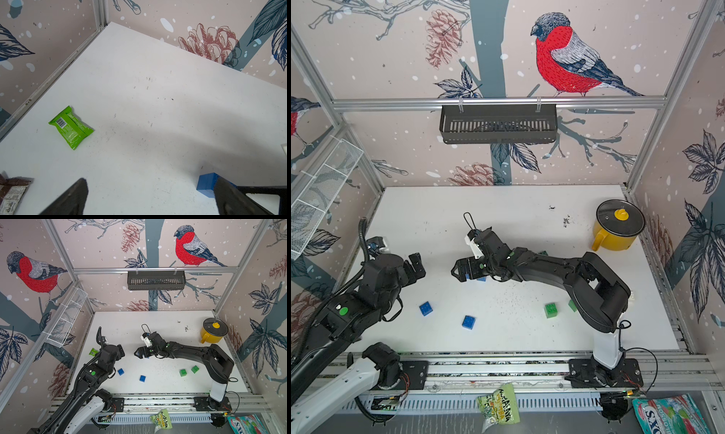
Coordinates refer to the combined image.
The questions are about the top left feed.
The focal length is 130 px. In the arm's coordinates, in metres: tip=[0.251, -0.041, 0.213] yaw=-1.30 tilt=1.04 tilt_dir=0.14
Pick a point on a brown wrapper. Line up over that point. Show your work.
Brown wrapper: pixel (0, 201)
Going straight down, the gripper lands at: (129, 192)
Error right in the picture ≈ -0.208 m
Error up in the picture ≈ -0.013 m
Picture right, in the arm's axes = (cos(yaw), sin(yaw)) = (cos(-1.30), sin(-1.30)) = (0.267, -0.964)
Picture up, in the arm's axes = (-sin(yaw), cos(yaw)) = (0.964, 0.267)
Move = error right × picture right + error up × picture up = -0.208 × (0.267, -0.964) + (-0.013) × (0.964, 0.267) = (-0.068, 0.197) m
Target = tip + move = (0.251, -0.041) + (-0.068, 0.197) = (0.183, 0.156) m
Distance to move = √((-0.068)² + 0.197²) = 0.208 m
Lined up to begin with (within 0.02 m)? 0.208 ≥ 0.02, so no
